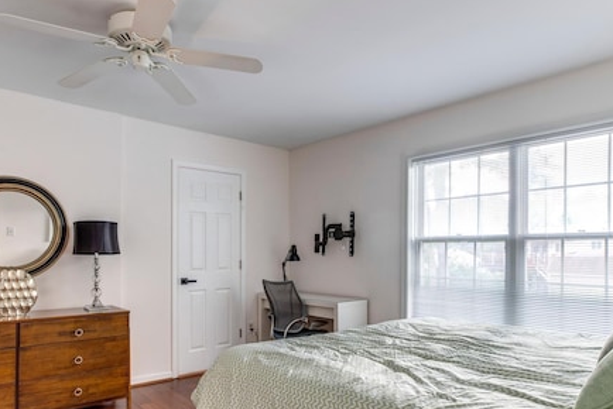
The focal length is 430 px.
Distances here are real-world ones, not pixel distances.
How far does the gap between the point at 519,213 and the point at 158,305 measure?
3.17 metres

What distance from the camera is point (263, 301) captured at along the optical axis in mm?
4618

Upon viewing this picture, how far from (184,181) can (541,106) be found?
3.09 meters

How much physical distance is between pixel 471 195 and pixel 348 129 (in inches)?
54.5

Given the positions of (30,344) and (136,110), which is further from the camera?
(136,110)

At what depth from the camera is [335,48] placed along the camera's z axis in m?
2.67

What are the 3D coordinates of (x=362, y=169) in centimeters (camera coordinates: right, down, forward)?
(55, -33, 437)

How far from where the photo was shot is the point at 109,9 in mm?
2181

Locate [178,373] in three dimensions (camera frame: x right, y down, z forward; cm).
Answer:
(-125, 165, 402)

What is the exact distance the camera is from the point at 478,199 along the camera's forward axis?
3.54m

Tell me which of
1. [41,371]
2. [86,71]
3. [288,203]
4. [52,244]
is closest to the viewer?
[86,71]

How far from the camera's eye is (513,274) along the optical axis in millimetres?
3257

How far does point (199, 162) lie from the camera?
14.4ft

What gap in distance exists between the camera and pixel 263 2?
217 cm

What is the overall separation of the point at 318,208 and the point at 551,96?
94.3 inches

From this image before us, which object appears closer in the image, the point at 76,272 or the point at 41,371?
the point at 41,371

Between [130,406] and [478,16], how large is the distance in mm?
3455

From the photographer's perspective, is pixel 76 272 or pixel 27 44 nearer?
pixel 27 44

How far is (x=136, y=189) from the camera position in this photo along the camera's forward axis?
12.9 feet

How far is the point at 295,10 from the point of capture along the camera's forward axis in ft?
7.41

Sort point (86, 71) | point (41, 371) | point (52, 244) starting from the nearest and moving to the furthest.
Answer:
point (86, 71)
point (41, 371)
point (52, 244)

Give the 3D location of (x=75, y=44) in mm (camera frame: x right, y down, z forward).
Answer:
(-1340, -920, 2529)

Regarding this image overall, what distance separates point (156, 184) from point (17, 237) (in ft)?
4.07
